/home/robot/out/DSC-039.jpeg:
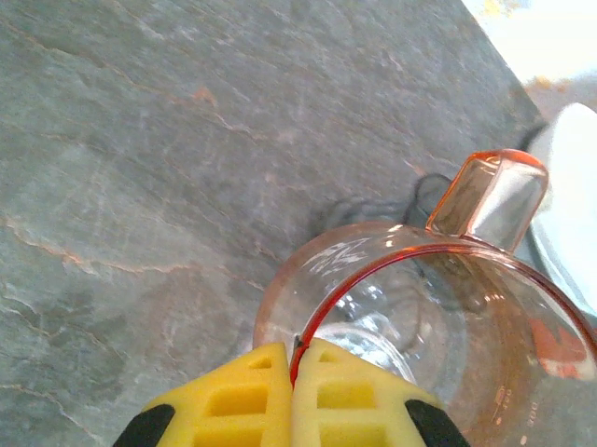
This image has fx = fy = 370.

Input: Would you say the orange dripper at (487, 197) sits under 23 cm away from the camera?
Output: Yes.
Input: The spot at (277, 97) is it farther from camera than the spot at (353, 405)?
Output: Yes.
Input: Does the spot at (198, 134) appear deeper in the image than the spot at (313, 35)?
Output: No.
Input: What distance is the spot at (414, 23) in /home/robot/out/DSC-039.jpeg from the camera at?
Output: 45.2 cm.
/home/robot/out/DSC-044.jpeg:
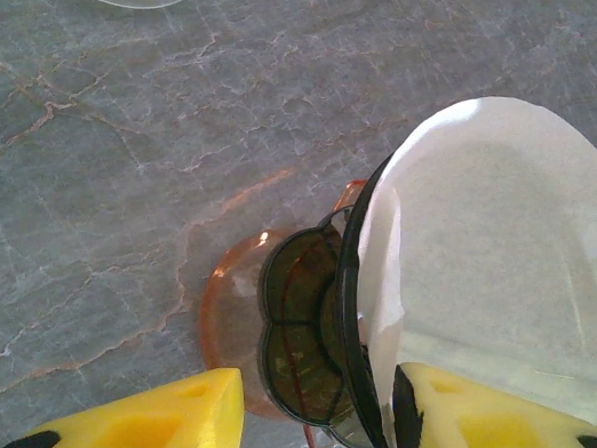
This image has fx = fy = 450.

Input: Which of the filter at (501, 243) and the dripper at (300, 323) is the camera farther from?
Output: The dripper.
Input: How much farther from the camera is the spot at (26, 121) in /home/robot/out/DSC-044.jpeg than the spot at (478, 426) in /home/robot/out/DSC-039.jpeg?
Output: 9.9 cm.
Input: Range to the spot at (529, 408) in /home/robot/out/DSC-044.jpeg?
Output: 6.9 cm.
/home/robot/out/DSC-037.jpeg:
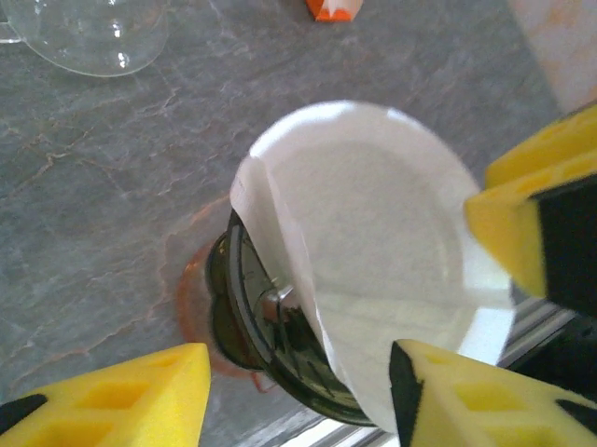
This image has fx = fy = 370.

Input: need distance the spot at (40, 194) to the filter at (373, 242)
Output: 21.8 cm.
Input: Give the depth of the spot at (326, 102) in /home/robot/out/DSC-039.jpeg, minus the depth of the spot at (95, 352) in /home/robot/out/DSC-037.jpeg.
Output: 11.9 cm.
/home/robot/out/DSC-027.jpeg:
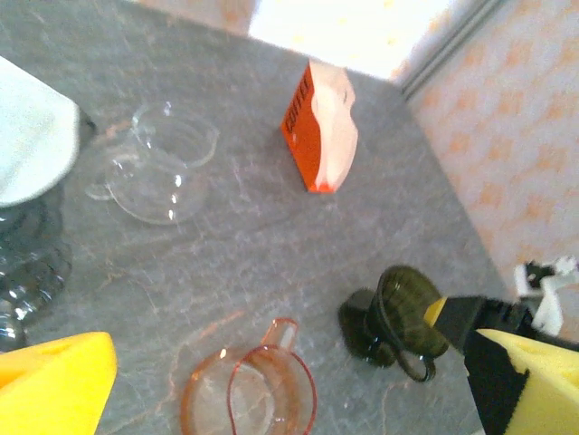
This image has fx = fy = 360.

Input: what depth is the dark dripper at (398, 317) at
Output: 41.7 cm.
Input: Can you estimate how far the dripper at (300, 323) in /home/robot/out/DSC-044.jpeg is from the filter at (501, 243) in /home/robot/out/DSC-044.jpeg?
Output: 7.6 cm.
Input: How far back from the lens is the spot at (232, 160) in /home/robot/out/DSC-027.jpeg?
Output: 48.8 cm.
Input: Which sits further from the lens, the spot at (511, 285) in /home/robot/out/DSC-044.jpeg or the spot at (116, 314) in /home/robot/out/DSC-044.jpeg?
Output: The spot at (116, 314) in /home/robot/out/DSC-044.jpeg.
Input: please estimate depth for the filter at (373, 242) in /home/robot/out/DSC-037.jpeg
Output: 16.8 cm.
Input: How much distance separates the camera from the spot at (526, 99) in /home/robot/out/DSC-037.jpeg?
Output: 51.7 cm.
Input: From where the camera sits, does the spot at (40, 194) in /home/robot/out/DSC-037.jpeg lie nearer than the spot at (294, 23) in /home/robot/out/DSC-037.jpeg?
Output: Yes.
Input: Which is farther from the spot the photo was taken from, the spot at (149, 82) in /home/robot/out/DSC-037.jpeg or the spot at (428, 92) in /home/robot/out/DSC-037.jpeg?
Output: The spot at (428, 92) in /home/robot/out/DSC-037.jpeg.
